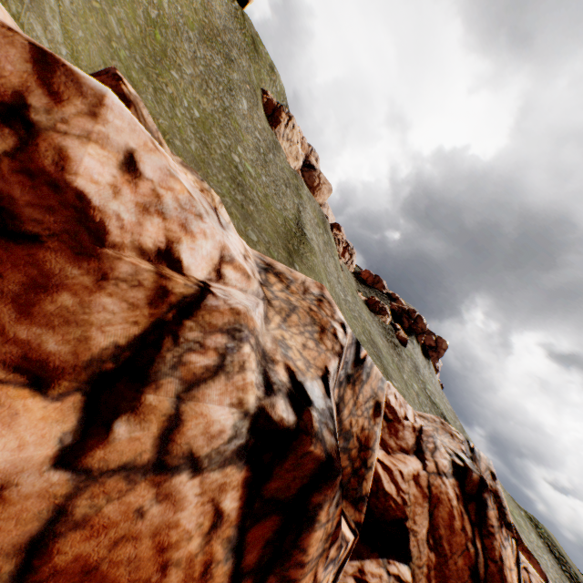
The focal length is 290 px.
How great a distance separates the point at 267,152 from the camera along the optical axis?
46219 mm

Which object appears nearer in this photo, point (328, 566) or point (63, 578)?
point (63, 578)

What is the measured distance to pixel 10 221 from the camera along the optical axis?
3.35 metres

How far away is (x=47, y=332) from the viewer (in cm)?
353

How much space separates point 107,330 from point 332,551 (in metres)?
6.76

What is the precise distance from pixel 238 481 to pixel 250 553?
4.78ft

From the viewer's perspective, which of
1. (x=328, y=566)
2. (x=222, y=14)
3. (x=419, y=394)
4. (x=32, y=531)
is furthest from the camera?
(x=222, y=14)

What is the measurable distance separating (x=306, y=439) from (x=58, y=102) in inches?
239

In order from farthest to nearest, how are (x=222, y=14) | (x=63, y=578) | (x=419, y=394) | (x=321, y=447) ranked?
(x=222, y=14) > (x=419, y=394) > (x=321, y=447) > (x=63, y=578)

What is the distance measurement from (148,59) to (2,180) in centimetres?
2839

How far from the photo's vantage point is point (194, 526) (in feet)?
13.6

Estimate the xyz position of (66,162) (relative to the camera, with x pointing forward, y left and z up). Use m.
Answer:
(3.56, 2.75, 1.57)

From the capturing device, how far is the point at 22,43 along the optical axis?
3.23 meters

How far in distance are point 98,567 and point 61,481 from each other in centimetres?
117

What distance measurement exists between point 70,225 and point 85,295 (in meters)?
0.89

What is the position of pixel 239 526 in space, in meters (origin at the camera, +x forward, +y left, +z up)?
(4.72, 0.85, -3.80)

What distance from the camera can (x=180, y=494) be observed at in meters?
3.96

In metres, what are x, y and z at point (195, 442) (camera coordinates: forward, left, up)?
(4.07, 1.34, -2.11)

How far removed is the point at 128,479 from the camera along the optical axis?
3.52m

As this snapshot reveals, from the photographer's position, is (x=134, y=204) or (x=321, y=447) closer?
(x=134, y=204)

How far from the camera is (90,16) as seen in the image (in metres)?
17.0

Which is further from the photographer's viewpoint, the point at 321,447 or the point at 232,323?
the point at 321,447

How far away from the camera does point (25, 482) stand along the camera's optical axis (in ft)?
9.60
